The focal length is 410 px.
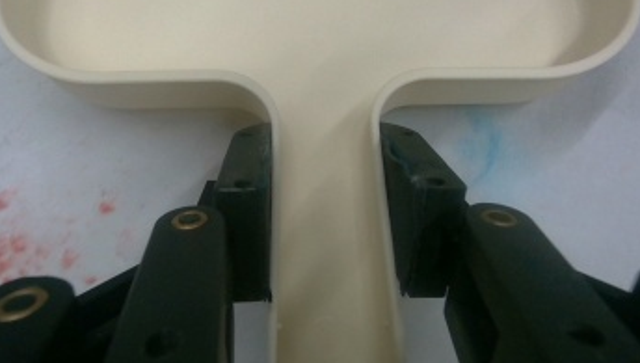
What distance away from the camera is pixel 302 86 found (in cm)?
11.7

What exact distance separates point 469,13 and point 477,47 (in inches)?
0.50

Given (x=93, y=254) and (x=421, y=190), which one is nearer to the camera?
(x=421, y=190)

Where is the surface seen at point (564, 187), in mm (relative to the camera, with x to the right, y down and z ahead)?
(72, 2, 121)

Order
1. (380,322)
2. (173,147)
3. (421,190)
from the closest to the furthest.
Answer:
(421,190) < (380,322) < (173,147)

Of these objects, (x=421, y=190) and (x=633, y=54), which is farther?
(x=633, y=54)

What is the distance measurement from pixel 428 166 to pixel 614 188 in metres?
0.075

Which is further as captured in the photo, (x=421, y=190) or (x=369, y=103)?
(x=369, y=103)

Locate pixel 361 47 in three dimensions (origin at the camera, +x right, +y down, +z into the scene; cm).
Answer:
(1.2, -4.0, 12.3)

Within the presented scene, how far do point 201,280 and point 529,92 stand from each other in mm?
96

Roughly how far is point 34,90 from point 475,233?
138 millimetres

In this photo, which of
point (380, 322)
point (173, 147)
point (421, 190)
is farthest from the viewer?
point (173, 147)

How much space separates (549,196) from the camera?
0.121 metres

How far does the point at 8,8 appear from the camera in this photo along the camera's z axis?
0.102 m

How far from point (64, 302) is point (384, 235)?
0.223 ft

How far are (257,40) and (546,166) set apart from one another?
0.309ft

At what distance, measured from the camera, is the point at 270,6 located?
0.126 meters

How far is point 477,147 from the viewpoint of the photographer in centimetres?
12.4

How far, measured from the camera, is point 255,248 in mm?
79

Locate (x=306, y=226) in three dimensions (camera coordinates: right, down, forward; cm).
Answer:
(-0.4, 1.2, 10.6)

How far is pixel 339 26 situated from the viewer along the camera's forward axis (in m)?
0.125

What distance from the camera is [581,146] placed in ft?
0.409

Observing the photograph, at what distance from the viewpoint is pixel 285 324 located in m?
0.099
